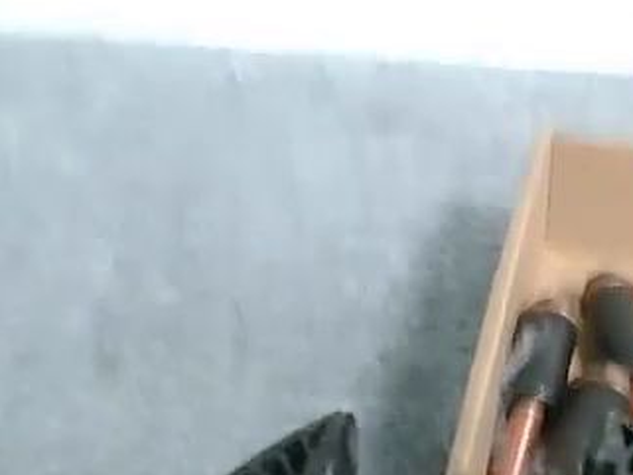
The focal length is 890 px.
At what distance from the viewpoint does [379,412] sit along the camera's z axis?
0.821 feet

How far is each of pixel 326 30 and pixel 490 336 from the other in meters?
0.264

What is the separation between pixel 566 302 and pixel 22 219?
0.192 m

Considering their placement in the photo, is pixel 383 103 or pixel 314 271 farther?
pixel 383 103

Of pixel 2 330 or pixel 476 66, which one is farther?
pixel 476 66

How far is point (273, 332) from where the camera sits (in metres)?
0.279

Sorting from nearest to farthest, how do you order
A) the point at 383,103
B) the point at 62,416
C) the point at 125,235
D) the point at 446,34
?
the point at 62,416 → the point at 125,235 → the point at 383,103 → the point at 446,34

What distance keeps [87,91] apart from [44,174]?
2.41 inches

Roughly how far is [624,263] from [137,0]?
11.00 inches

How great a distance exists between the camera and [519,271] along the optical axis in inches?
9.79

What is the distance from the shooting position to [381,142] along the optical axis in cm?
36.2

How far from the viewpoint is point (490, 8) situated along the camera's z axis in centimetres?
42.7

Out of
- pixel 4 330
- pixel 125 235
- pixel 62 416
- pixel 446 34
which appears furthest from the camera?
pixel 446 34

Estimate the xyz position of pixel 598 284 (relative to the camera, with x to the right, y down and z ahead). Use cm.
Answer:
(9.2, 1.5, 28.2)

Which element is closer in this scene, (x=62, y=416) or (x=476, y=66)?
(x=62, y=416)

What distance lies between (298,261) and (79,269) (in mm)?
71

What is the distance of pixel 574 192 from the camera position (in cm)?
29.6

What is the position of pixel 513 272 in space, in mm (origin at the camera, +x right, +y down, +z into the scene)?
(53, 10, 236)

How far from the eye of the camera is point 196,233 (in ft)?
1.050

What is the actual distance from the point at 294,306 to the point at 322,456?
17.9 centimetres

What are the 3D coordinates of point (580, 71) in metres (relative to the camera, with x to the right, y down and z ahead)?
(0.122, -0.077, 0.404)

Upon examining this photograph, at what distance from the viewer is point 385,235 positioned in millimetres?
315

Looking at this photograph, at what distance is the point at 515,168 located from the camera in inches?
13.61
